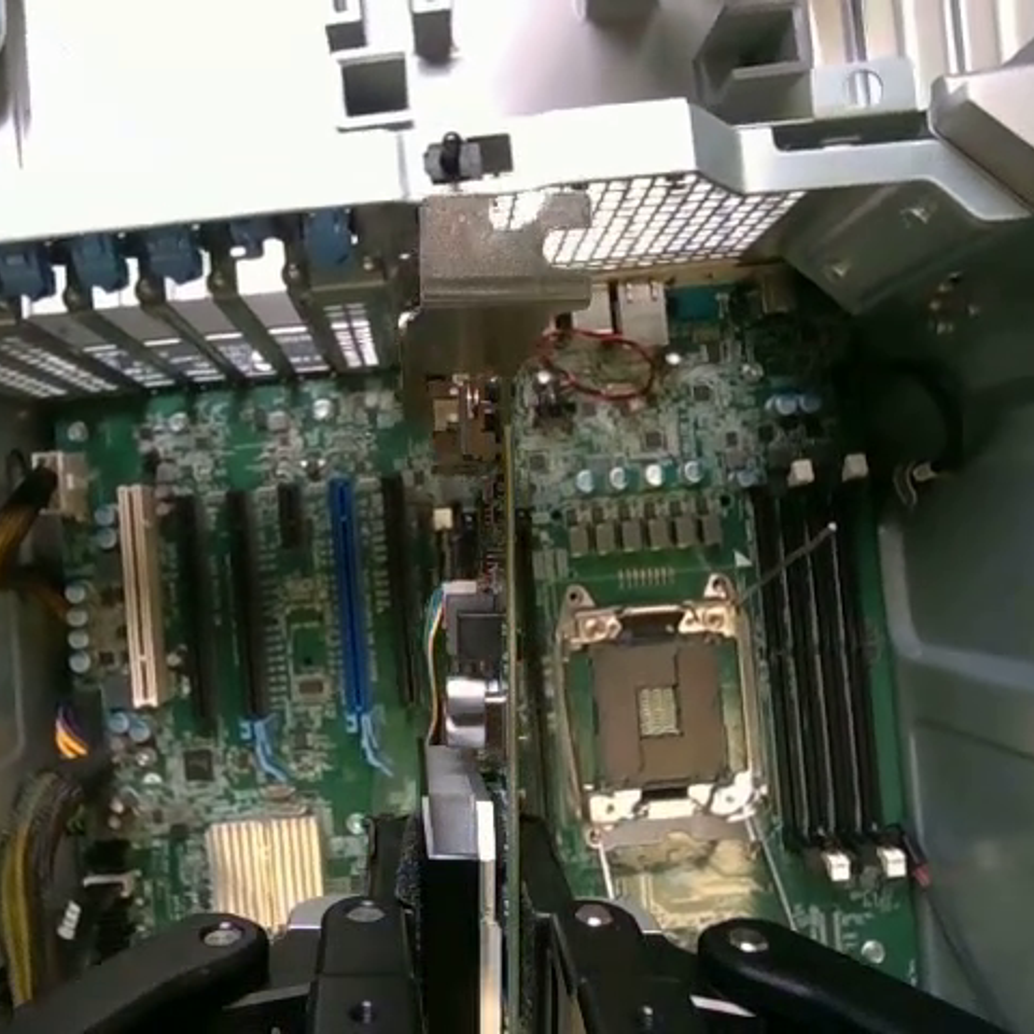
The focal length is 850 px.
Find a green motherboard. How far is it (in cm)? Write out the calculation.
Position in the image: (304, 505)
Edges: (77, 696), (881, 626)
Size in pixels = sqrt((881 - 77)^2 + (696 - 626)^2) = 807 px
True size ≈ 31.5 cm
Distance = focal length * true size / size in pixels = 850 * 31.5 / 807 = 33.2 cm
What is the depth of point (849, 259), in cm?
25.7
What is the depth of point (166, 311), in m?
0.240
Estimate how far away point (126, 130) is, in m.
0.363
